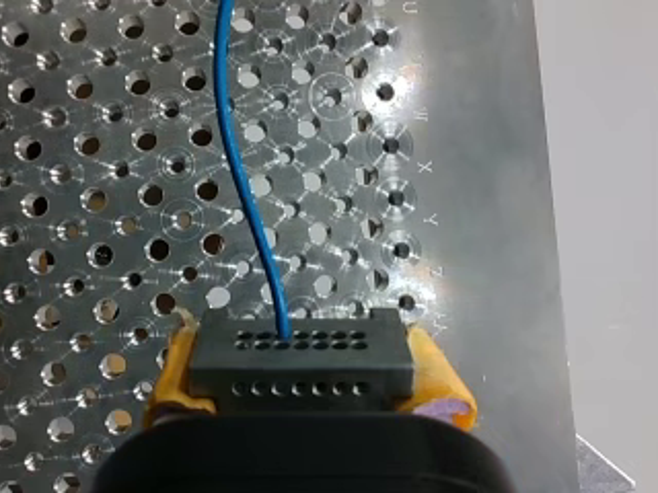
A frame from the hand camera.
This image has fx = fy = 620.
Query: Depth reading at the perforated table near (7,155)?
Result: about 21.2 cm
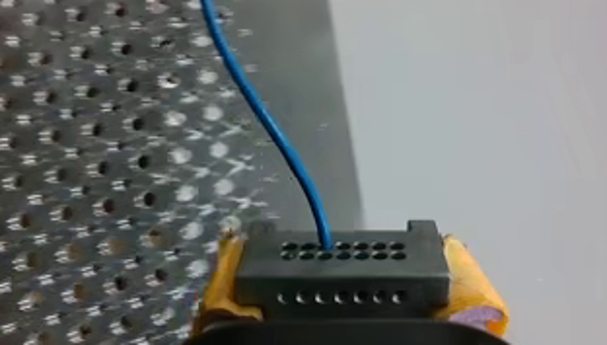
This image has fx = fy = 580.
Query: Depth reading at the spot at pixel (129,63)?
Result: about 31.0 cm
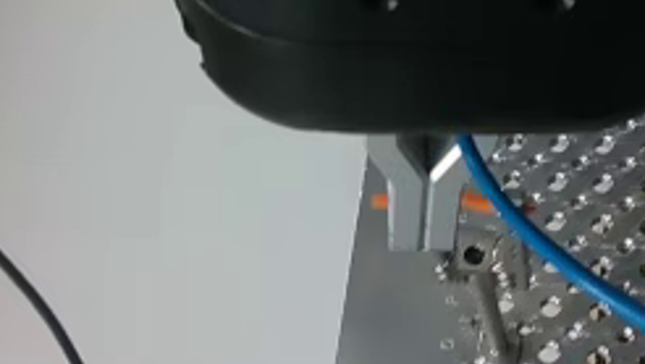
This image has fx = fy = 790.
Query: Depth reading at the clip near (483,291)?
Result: about 25.4 cm
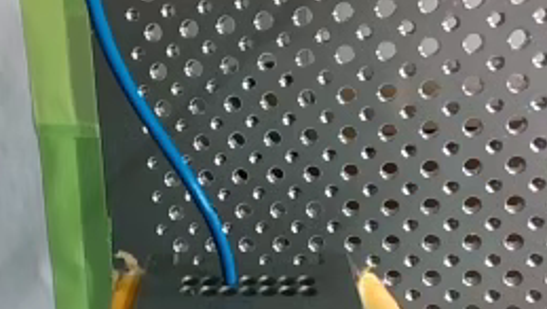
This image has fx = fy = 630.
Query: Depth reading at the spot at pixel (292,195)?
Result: about 34.9 cm
